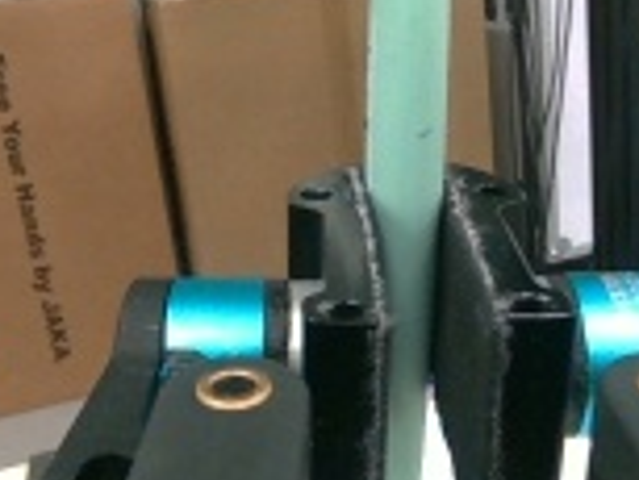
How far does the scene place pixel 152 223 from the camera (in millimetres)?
2057

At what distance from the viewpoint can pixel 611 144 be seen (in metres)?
1.469

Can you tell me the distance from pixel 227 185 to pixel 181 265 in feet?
0.779

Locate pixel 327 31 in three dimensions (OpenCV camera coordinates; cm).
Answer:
(1.7, -45.8, 197.5)

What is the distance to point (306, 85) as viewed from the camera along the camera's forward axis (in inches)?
78.56

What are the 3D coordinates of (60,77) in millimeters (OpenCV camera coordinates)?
(-549, -345, 1902)

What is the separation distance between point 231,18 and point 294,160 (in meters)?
0.342

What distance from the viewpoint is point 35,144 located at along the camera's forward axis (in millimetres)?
1923

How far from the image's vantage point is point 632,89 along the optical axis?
1.428 meters

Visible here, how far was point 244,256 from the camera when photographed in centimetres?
206.3

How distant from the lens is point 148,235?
2063mm

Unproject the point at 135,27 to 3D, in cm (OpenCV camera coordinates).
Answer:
(-39.5, -45.8, 193.0)

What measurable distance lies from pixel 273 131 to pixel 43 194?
0.517 meters

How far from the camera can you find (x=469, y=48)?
2.093m

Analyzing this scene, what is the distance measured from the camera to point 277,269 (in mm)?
2086
